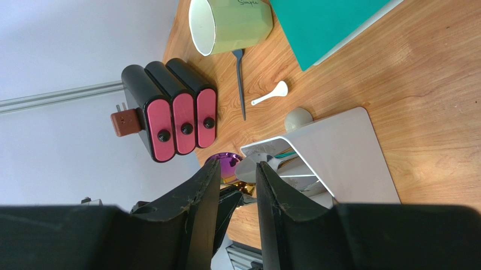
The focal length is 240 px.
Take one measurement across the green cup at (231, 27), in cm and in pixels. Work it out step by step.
True span: about 12.7 cm
Opposite edges: (189, 27), (271, 27)
Apparent span = 271 - 189 = 82 px
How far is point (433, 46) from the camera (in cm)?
22.1
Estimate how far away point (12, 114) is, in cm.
76.8
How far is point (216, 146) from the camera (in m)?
0.71
